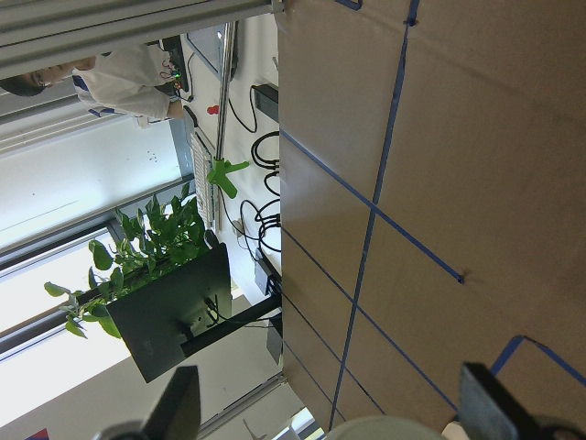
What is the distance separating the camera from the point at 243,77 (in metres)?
0.927

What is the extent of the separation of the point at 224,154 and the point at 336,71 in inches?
29.01

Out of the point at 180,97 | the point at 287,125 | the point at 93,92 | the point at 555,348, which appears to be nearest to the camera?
the point at 555,348

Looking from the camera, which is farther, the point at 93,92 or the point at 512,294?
the point at 93,92

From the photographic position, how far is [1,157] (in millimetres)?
3183

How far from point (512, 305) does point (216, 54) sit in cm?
77.4

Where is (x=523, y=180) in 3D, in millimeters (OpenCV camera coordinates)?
(210, -37, 392)

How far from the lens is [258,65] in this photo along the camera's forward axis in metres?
0.849

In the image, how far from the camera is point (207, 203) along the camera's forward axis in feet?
4.763

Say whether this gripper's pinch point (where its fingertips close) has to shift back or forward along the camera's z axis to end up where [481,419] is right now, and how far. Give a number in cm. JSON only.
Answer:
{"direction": "back", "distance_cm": 3.3}

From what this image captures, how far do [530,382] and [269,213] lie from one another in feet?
2.194

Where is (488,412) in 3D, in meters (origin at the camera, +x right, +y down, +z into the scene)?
(0.056, 0.056, 0.122)

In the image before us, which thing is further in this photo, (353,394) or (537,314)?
(353,394)

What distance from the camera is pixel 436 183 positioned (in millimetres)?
484

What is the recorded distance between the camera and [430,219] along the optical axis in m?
0.516

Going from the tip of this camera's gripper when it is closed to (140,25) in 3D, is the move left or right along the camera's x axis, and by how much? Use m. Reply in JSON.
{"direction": "left", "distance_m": 0.183}

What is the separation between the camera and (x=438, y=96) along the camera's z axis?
1.419 ft

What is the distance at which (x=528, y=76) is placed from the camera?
348 millimetres

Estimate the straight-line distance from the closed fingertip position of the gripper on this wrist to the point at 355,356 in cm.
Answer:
74.6

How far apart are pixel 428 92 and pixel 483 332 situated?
297mm

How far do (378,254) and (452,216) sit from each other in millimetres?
175

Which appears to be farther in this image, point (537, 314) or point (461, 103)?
point (537, 314)

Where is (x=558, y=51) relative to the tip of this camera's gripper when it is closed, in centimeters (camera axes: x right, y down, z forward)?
(18.9, -18.6, 16.2)

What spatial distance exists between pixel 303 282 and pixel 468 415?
798 mm

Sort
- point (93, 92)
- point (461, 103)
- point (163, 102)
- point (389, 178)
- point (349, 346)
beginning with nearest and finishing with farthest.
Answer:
point (461, 103)
point (389, 178)
point (349, 346)
point (93, 92)
point (163, 102)

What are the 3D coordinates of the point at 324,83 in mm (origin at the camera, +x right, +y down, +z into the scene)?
(40, -185, 578)

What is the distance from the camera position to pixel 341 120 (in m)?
0.580
